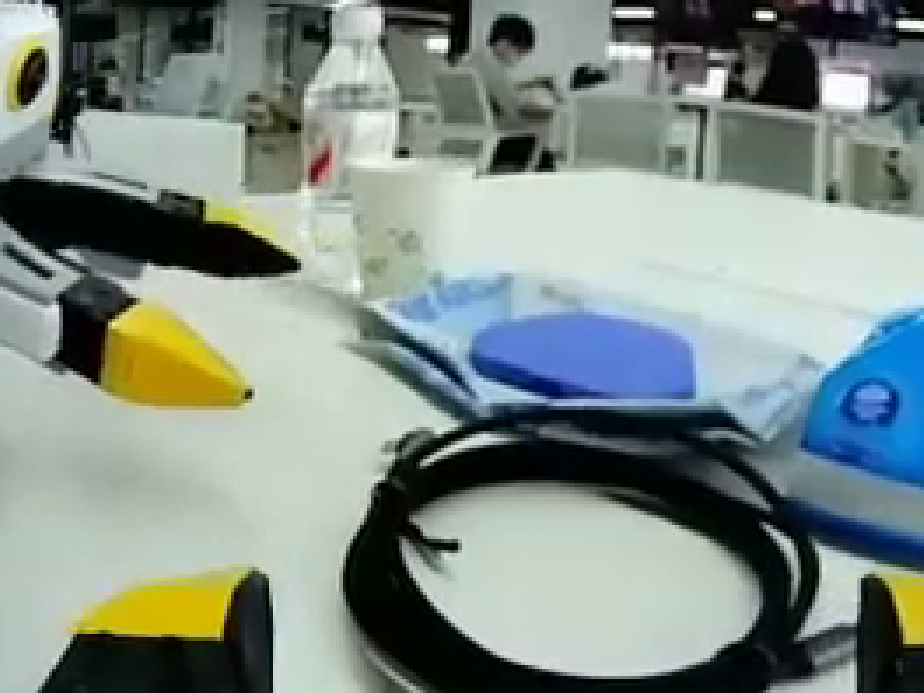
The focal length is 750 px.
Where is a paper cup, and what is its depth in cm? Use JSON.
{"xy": [400, 197], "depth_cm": 40.1}
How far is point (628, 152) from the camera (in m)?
3.10
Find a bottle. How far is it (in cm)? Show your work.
Position in the image: (355, 85)
Opposite edges: (302, 124), (397, 124)
Size in the image = 397 - 302 = 95 px
True size ≈ 5.9 cm
Distance = focal length * true size / size in the image = 750 * 5.9 / 95 = 46.6 cm
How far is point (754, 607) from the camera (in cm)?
18.3
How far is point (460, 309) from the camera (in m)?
0.40
